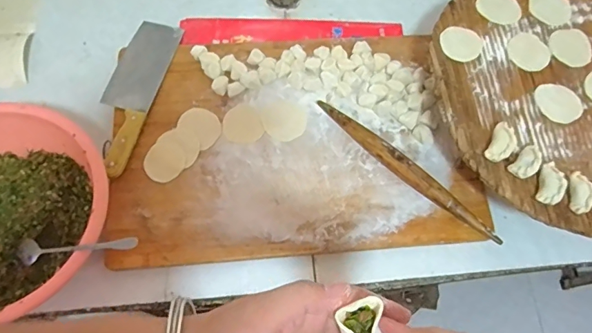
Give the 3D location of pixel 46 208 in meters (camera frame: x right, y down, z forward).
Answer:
(-0.335, 0.057, 0.598)

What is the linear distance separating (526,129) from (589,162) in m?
0.092

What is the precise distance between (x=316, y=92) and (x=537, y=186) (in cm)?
34.9

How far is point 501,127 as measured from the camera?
597mm

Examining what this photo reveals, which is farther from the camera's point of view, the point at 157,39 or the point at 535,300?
the point at 535,300

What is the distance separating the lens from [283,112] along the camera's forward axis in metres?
0.714

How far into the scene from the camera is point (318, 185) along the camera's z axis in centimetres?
67.9

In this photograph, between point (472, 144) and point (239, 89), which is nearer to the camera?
point (472, 144)

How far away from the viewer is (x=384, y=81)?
73.4 cm

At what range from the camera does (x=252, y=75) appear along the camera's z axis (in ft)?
2.375

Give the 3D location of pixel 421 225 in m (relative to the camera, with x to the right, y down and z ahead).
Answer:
(0.185, 0.087, 0.656)

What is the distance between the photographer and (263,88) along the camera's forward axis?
2.375 ft

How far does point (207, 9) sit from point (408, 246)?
1.787 ft

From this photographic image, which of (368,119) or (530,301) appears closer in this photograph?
(368,119)

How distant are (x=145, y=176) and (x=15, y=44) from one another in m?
0.322

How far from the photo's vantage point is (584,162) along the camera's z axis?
23.80 inches

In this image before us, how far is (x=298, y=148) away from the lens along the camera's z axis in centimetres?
69.8

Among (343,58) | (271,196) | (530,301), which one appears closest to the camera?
(271,196)

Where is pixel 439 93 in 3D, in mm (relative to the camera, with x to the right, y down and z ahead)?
(207, -105, 639)

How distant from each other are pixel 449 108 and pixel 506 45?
151mm

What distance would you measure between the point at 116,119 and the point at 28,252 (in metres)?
0.226

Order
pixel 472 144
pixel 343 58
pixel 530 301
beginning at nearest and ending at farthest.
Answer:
pixel 472 144 < pixel 343 58 < pixel 530 301

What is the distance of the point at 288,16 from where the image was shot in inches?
32.57
